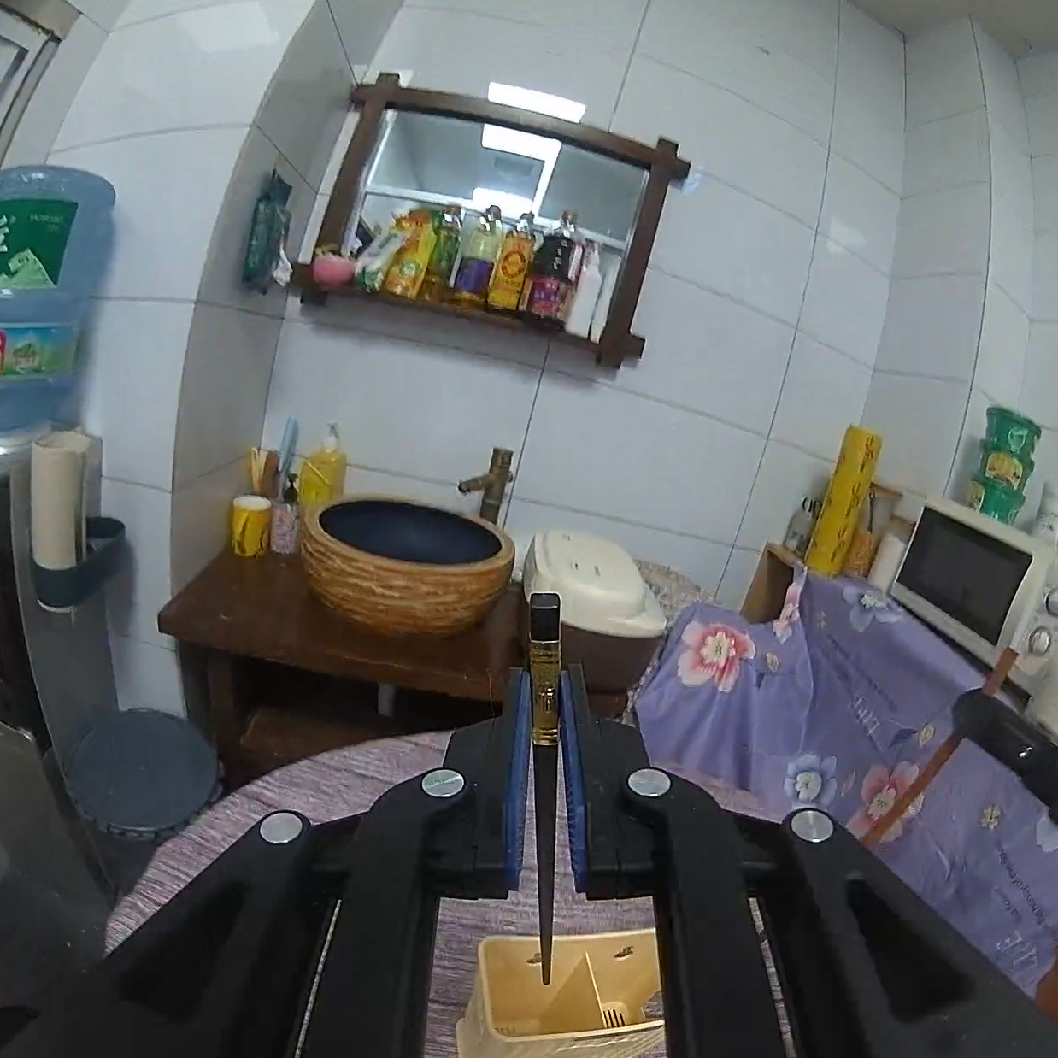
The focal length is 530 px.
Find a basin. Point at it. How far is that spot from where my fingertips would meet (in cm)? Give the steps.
Where the fingertips would meet: pixel (544, 685), depth ≈ 13.1 cm
Basin: pixel (399, 567), depth ≈ 74.4 cm
Ahead = object depth - fingertip depth = 74.4 - 13.1 = 61.3 cm
Right of the fingertips ≈ -21.2 cm
Down from the fingertips ≈ -0.8 cm
Total distance = √(ahead² + right² + down²) = √(61.3² + (-21.2)² + (-0.8)²) = 64.9 cm
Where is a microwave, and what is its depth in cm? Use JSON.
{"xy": [983, 582], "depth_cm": 73.2}
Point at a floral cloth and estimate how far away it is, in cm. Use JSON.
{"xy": [826, 706], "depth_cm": 95.2}
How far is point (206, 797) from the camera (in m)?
0.65
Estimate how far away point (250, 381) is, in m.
0.89
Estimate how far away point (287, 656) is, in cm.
72.4
